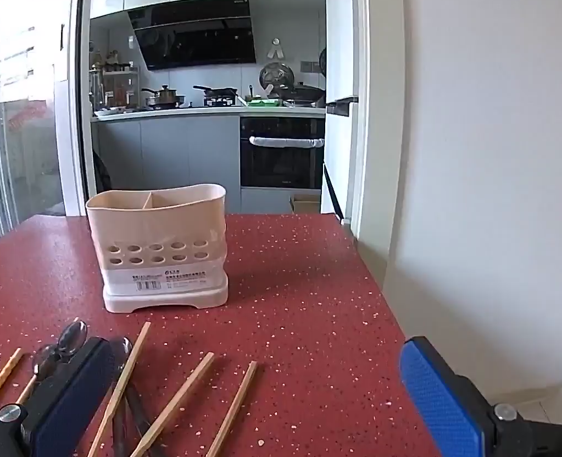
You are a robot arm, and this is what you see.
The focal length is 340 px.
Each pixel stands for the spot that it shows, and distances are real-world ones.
What distance separates the point at [77, 411] from the point at [419, 137]?
Estimated: 54.4 cm.
From where this photo was taken, how far away is the point at [131, 89]?
Maybe 230.7 cm.
Depth of the point at [419, 137] from the viewer?
About 49.5 cm.
The point at [505, 276] — depth?
Around 53.1 cm.
Does the gap between the lens and the point at [305, 316] exceed 82 cm?
No.
Tell me how far into the scene the point at [77, 411] sits, measured from the camera.
About 6.9 cm.
Measure how far the point at [505, 276] and the point at [254, 47] are from each other.
~227.5 cm
Report the depth value at the point at [254, 47].
The camera is 221.3 cm from the point at [254, 47].
